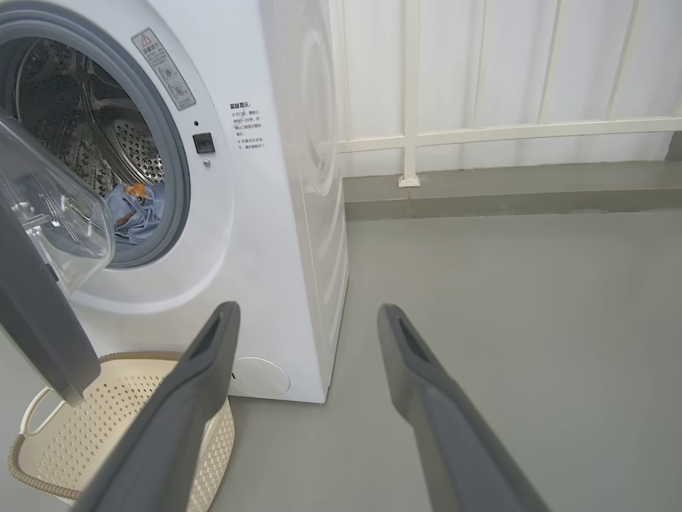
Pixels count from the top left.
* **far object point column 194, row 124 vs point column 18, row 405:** point column 18, row 405
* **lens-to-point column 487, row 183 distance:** 110.7 centimetres
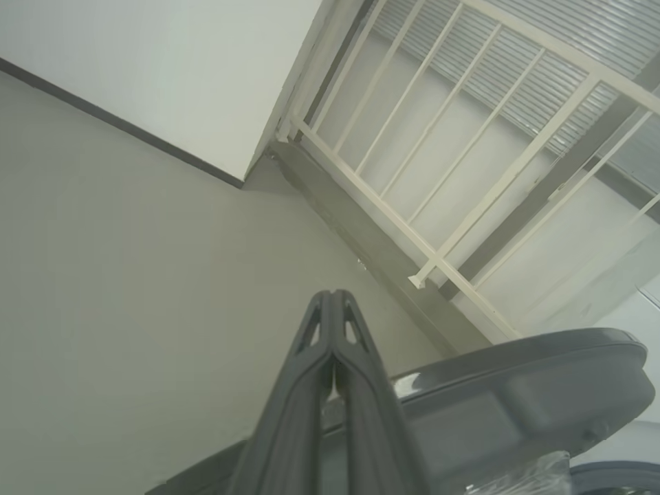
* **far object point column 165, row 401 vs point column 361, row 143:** point column 361, row 143
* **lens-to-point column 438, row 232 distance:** 112.9 centimetres
